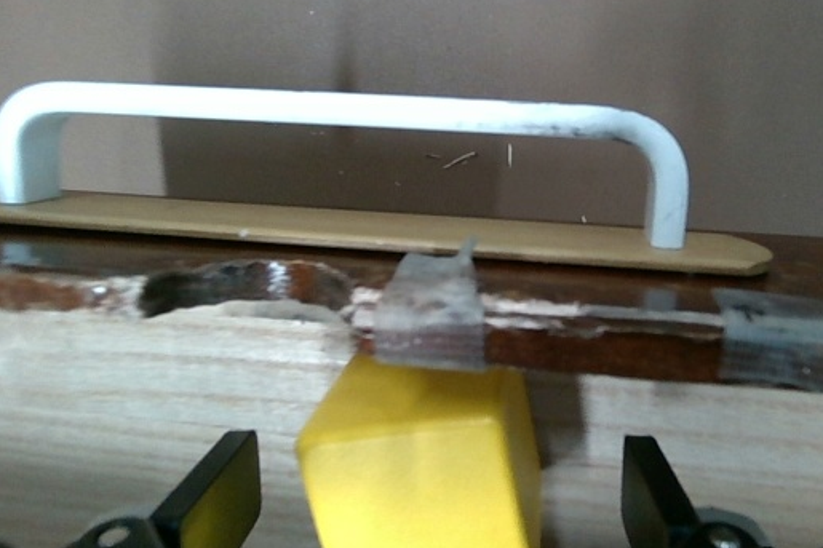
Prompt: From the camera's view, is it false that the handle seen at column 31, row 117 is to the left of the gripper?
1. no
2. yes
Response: 1. no

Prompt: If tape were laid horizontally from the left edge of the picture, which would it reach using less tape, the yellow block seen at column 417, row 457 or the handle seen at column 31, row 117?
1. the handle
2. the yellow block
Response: 1. the handle

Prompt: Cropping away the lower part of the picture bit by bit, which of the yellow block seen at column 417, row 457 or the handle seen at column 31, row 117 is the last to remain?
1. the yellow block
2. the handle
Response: 2. the handle

